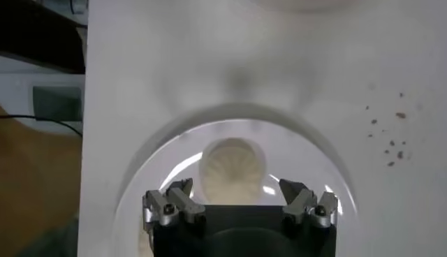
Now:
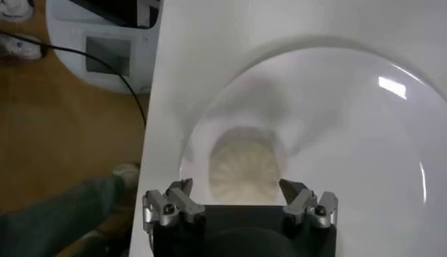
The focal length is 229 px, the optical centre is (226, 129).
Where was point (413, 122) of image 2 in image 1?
[306, 170]
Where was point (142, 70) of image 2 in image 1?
hidden
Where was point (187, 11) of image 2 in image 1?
[107, 94]
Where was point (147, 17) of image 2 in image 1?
hidden
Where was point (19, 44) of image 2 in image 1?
out of view
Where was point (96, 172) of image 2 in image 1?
[58, 218]
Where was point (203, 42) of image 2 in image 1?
[124, 120]
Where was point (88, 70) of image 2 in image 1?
[36, 118]
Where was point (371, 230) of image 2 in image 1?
out of view
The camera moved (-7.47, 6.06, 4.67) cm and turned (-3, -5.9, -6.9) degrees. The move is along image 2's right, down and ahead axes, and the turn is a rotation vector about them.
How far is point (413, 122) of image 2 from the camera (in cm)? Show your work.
In image 1: (306, 170)
Lens distortion: small
With the camera's turn undone = (306, 170) rotated by (3, 5.9, 6.9) degrees = (328, 170)
Disparity in x = 328 - 413 = -85 px
Pixels from centre = 328 - 226 = 102 px
Depth = (focal length × move right - pixels from centre × move ahead) / disparity = (229 × (-7.47) - 102 × 4.67) / (-85) = (-1710.63 - 476.34) / (-85) = -2186.97 / (-85) = 25.7 cm
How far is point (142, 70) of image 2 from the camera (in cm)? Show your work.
In image 1: hidden, so can't triangulate
Depth by eye ≈ 81.4 cm
